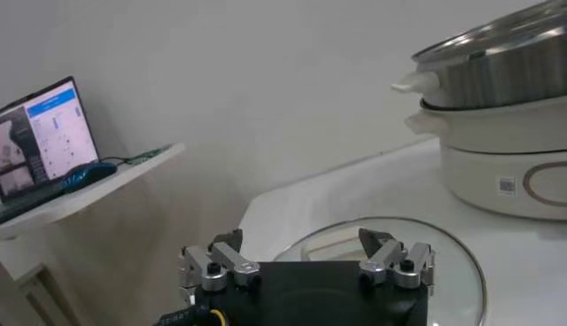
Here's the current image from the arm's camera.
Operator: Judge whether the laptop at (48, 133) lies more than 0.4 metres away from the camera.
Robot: Yes.
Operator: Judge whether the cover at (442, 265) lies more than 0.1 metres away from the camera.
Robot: Yes.
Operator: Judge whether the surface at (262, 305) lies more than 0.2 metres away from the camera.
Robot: No.
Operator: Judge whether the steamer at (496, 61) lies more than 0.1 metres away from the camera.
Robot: Yes.
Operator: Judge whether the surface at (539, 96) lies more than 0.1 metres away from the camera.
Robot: Yes.
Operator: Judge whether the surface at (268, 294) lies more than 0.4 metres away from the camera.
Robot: No.
